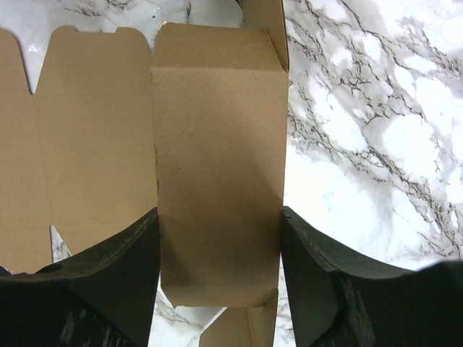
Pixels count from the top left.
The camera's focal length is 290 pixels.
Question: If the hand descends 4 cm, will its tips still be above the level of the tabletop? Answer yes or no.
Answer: yes

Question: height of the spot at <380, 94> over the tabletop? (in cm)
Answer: 0.0

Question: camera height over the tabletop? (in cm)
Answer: 22.7

